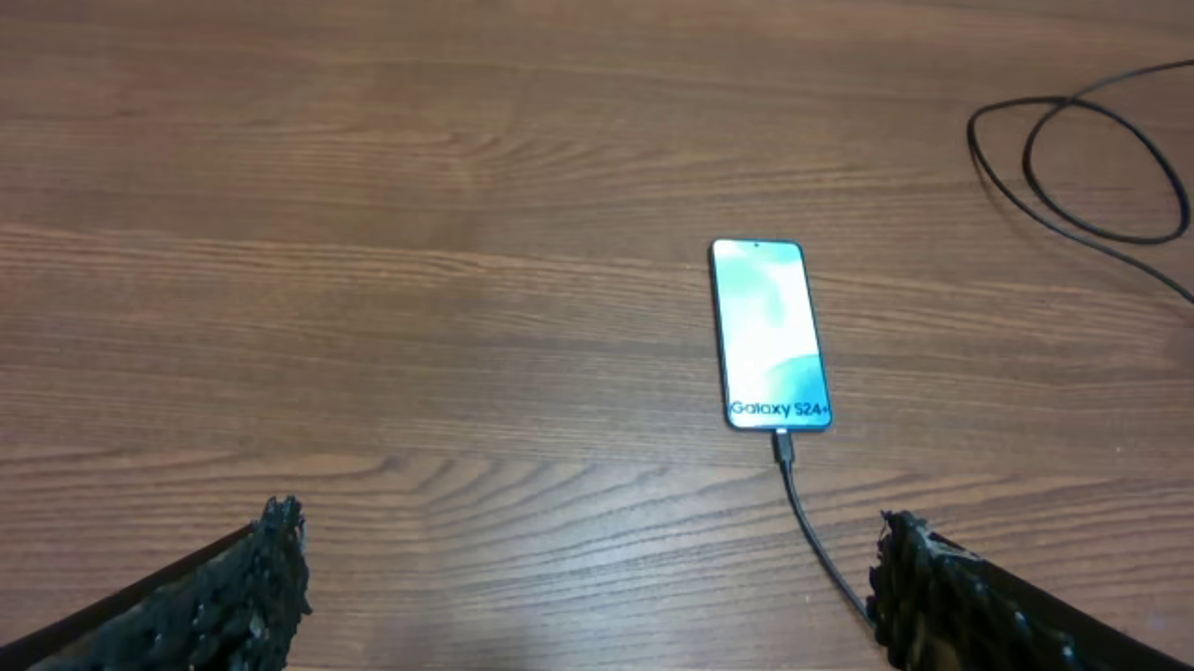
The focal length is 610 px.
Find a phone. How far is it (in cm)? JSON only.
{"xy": [773, 369], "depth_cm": 43.8}
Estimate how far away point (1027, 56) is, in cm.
65.1
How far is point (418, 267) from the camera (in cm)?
45.6
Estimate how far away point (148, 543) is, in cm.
35.5
